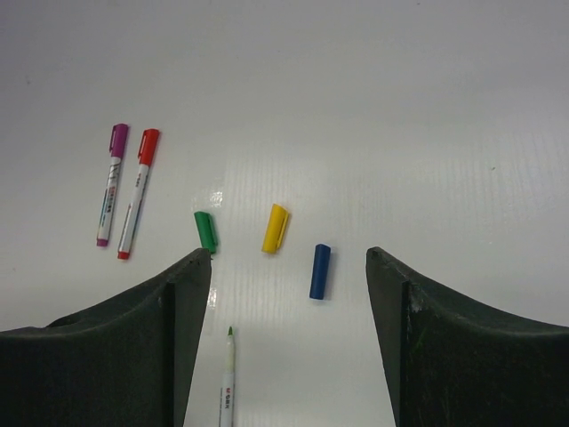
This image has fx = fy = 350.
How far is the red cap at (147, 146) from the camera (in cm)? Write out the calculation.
True size ≈ 3.9 cm
Edge pixels: (144, 163), (152, 129)
Size in the image = √((152 - 144)² + (163 - 129)²) = 35 px
Depth = focal length · true size / size in the image = 350 · 3.9 / 35 = 39.0 cm
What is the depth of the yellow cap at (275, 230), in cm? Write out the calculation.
True size ≈ 3.9 cm
Edge pixels: (270, 253), (281, 207)
Size in the image = √((281 - 270)² + (253 - 207)²) = 47 px
Depth = focal length · true size / size in the image = 350 · 3.9 / 47 = 29.0 cm
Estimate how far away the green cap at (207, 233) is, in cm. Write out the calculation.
True size ≈ 3.9 cm
Edge pixels: (202, 212), (212, 253)
Size in the image = √((212 - 202)² + (253 - 212)²) = 42 px
Depth = focal length · true size / size in the image = 350 · 3.9 / 42 = 32.5 cm
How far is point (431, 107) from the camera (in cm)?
27.5
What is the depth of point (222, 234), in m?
0.319
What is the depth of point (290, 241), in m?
0.293
